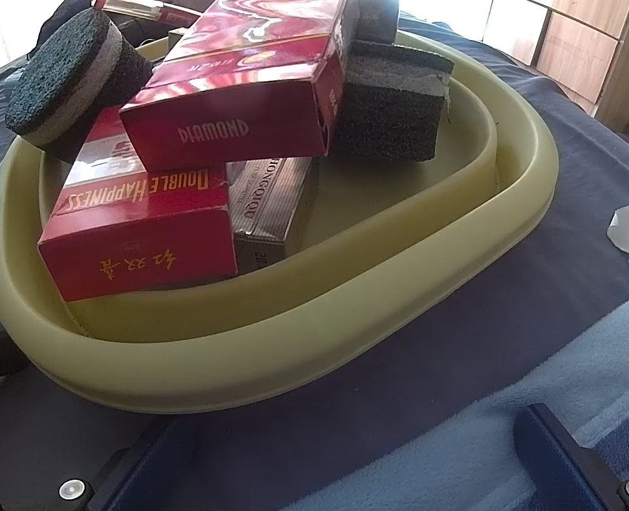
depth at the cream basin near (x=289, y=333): 7.8 cm.
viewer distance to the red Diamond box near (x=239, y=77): 8.1 cm.
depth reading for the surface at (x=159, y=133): 8.6 cm.
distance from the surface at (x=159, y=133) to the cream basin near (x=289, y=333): 5.7 cm.
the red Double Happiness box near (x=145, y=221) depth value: 8.4 cm.
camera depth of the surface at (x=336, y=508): 8.8 cm.
